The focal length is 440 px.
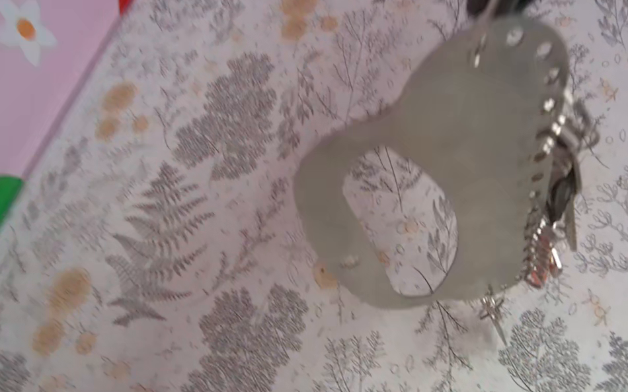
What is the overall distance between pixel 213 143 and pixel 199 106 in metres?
0.054

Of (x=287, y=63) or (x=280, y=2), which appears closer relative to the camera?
(x=287, y=63)

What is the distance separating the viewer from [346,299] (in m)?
0.340

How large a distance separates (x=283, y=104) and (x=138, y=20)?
0.258 metres

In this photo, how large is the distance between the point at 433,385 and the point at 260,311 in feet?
0.487

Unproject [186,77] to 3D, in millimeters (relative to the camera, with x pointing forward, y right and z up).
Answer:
(543, -132, 114)

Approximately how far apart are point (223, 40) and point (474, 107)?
0.484 metres

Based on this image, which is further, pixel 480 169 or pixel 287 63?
pixel 287 63

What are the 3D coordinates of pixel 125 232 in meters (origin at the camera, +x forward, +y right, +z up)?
(0.449, -0.169, -0.036)

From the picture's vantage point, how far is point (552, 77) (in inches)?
4.14

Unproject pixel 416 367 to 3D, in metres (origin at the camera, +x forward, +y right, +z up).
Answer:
(0.294, 0.072, -0.114)

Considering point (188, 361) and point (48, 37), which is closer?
point (188, 361)

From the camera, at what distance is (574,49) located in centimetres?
39.8

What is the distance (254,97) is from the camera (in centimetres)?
49.2

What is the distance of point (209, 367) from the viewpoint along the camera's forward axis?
347mm

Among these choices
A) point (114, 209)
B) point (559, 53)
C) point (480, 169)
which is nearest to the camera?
point (559, 53)

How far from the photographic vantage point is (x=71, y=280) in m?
0.438

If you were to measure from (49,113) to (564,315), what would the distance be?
58.6 centimetres

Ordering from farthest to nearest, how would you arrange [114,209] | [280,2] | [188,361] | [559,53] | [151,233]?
[280,2] → [114,209] → [151,233] → [188,361] → [559,53]

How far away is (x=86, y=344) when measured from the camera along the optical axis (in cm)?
39.6

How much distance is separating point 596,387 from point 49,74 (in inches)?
24.92

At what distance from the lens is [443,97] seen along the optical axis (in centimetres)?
11.2

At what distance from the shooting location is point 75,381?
0.379 meters
